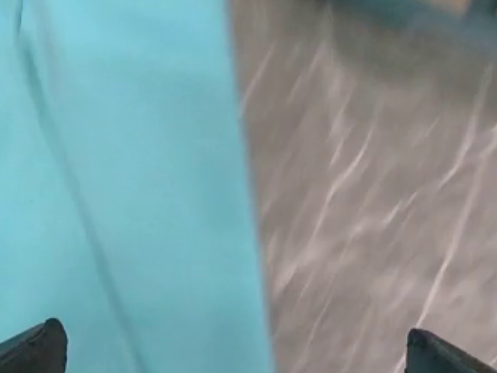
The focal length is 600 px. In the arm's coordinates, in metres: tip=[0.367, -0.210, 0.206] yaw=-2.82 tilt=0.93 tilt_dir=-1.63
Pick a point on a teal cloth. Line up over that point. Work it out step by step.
Teal cloth: at (3, 78)
Where the gripper would land: (88, 286)
Offset right in the image ≈ -0.042 m
Offset up in the image ≈ 0.105 m
Image right, in the arm's axes = (cos(yaw), sin(yaw)) = (cos(-2.82), sin(-2.82)) = (-0.949, -0.316)
Image up, in the arm's axes = (-sin(yaw), cos(yaw)) = (0.316, -0.949)
Move = offset right × image right + offset up × image up = -0.042 × (-0.949, -0.316) + 0.105 × (0.316, -0.949) = (0.073, -0.086) m
Goal = tip + move = (0.367, -0.210) + (0.073, -0.086) = (0.440, -0.296) m
Length of the move = √(0.073² + (-0.086)²) = 0.113 m
Already lined up (within 0.02 m)? 0.113 ≥ 0.02, so no
